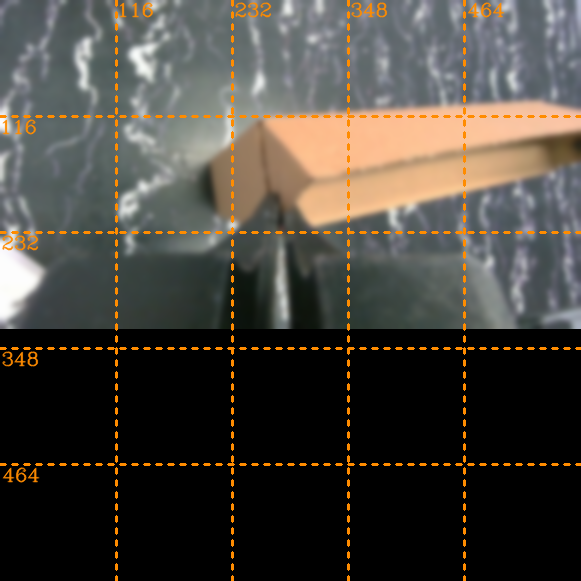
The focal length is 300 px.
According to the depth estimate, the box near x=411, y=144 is 16.0 centimetres from the camera.
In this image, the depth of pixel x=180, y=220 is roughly 30.6 centimetres.
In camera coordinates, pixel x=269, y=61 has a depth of 35.7 centimetres.
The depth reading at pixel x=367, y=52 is 41.4 centimetres.
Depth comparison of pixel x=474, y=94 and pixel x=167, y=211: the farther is pixel x=474, y=94.
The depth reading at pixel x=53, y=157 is 27.0 centimetres.
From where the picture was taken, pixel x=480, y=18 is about 51.4 centimetres away.
